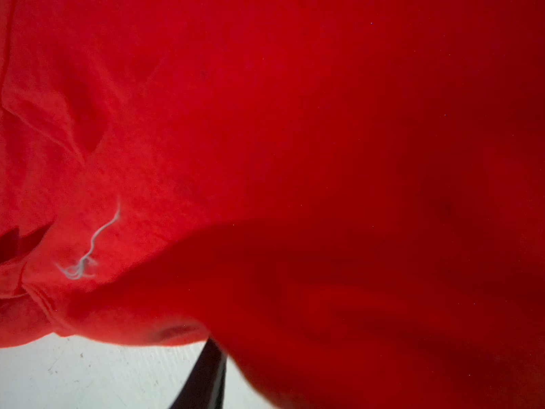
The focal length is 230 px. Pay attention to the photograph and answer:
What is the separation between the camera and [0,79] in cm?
10.1

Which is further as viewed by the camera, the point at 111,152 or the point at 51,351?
the point at 51,351

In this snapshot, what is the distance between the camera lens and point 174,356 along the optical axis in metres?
0.136

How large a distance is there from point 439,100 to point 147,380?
0.212m

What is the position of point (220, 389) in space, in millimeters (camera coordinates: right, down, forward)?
(-19, 62, 81)

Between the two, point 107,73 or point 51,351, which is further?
point 51,351

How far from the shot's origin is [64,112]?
0.345ft

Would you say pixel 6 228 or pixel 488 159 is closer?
pixel 488 159

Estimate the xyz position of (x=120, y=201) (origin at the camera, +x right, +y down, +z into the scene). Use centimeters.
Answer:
(-7.0, -0.1, 10.0)

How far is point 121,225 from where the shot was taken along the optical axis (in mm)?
104

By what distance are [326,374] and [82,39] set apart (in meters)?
0.165

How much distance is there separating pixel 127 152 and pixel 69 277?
0.078 m

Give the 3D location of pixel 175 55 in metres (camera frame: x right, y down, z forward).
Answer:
(-0.038, -0.055, 0.087)

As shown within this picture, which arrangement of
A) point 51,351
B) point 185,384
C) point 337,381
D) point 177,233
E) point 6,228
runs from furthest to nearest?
point 51,351 → point 6,228 → point 177,233 → point 337,381 → point 185,384

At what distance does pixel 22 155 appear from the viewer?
12.5 centimetres

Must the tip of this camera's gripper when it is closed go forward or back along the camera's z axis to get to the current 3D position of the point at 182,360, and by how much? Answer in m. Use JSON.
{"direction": "forward", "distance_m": 0.041}

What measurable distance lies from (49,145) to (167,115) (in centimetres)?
8.6

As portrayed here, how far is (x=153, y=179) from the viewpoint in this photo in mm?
98

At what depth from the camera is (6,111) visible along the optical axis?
0.109 metres

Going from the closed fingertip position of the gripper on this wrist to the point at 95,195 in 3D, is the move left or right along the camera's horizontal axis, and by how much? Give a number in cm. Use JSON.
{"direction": "left", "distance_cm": 7.4}

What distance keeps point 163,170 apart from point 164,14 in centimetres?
5.8

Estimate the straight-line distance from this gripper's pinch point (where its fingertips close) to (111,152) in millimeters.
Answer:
94

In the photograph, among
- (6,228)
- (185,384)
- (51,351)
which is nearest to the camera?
(185,384)

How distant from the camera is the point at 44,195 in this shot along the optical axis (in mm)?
131

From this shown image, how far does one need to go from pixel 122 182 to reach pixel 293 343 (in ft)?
0.308

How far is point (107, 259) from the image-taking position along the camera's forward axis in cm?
11.0

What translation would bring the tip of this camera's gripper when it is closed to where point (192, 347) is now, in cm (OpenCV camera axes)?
(-3.8, 2.8, 3.5)
